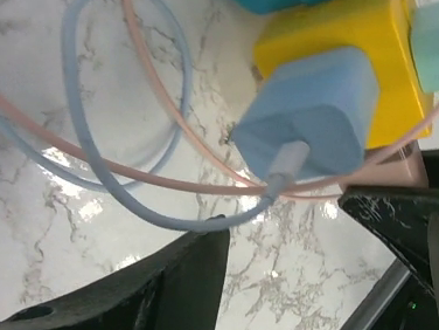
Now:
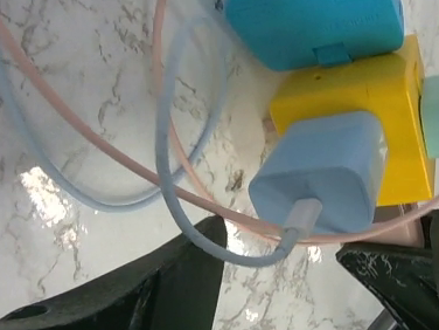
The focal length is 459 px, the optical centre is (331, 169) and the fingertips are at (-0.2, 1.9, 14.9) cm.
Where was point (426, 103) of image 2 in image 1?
[417, 34]
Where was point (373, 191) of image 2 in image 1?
[361, 127]
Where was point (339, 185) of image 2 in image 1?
[325, 125]
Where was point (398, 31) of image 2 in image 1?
out of view
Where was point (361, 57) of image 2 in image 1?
out of view
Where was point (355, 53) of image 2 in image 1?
out of view
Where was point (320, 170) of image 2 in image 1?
[305, 111]
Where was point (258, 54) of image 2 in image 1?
out of view
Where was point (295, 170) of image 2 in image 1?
[279, 113]
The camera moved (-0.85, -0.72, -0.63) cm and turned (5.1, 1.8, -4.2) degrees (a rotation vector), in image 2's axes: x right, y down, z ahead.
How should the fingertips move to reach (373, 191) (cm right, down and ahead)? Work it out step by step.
In image 1: (361, 127)
Lens distortion: small
Corrected for the turn = (361, 127) rotated by (-5.1, -1.8, 4.2) degrees = (348, 170)
Shift in x = 348 - 373 = -25 px
Pixels from centre = 348 - 331 = 17 px
Depth = (focal length * move right - pixels from centre * move ahead) / shift = (459 * (-0.85) - 17 * (-0.63)) / (-25) = (-390.15 - (-10.71)) / (-25) = -379.44 / (-25) = 15.2 cm
Right of the camera = (x - centre x) * depth / focal length = (373 - 331) * 15.2 / 459 = 1.4 cm
Down from the camera = (y - centre y) * depth / focal length = (191 - 169) * 15.2 / 459 = 0.7 cm
From the fingertips = (right, down, depth) - fingertips = (1.4, 0.7, 15.2) - (-0.2, 1.9, 14.9) = (1.6, -1.2, 0.3) cm
Would closing now pinch that exact spot? maybe
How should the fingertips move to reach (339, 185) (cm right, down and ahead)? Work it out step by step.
In image 1: (325, 125)
Lens distortion: small
Corrected for the turn = (325, 125) rotated by (-5.1, -1.8, 4.2) degrees = (312, 165)
Shift in x = 312 - 339 = -27 px
Pixels from centre = 312 - 331 = -19 px
Depth = (focal length * move right - pixels from centre * move ahead) / shift = (459 * (-0.85) - (-19) * (-0.63)) / (-27) = (-390.15 - 11.97) / (-27) = -402.12 / (-27) = 14.9 cm
Right of the camera = (x - centre x) * depth / focal length = (339 - 331) * 14.9 / 459 = 0.3 cm
Down from the camera = (y - centre y) * depth / focal length = (185 - 169) * 14.9 / 459 = 0.5 cm
From the fingertips = (right, down, depth) - fingertips = (0.3, 0.5, 14.9) - (-0.2, 1.9, 14.9) = (0.5, -1.4, 0.0) cm
Would closing now pinch that exact spot? maybe
